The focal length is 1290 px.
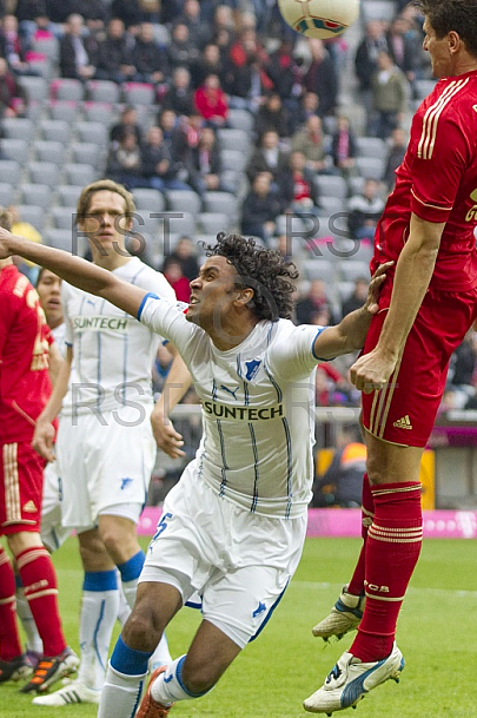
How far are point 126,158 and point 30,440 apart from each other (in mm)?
12508

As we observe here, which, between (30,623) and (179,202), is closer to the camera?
(30,623)

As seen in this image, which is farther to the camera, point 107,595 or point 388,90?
point 388,90

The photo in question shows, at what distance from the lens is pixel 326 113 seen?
22.6 m

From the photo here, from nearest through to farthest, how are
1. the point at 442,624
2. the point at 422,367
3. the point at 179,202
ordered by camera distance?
the point at 422,367 < the point at 442,624 < the point at 179,202

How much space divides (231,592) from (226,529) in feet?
0.84

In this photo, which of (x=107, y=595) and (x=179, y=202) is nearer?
(x=107, y=595)

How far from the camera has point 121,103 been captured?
2173 centimetres

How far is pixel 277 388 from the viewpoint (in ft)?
16.7

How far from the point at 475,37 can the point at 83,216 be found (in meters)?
2.79

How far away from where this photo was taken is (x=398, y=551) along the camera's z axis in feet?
16.2

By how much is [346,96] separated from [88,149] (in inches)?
218

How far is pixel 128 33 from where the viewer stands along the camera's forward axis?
71.0 feet

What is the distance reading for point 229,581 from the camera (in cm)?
512

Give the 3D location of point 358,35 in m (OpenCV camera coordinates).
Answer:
(2.36, -6.33, 25.12)

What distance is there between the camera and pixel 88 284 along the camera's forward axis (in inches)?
199

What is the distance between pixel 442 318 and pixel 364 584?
44.8 inches

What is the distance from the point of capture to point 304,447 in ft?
17.4

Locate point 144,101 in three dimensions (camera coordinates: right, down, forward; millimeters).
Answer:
(-1589, -4330, 21638)

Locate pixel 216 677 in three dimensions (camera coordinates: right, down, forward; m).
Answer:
(-0.08, 1.21, 4.93)

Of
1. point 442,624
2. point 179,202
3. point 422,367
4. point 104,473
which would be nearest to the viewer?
point 422,367

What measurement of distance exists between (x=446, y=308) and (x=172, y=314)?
112 cm

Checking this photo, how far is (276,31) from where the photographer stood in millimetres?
23315
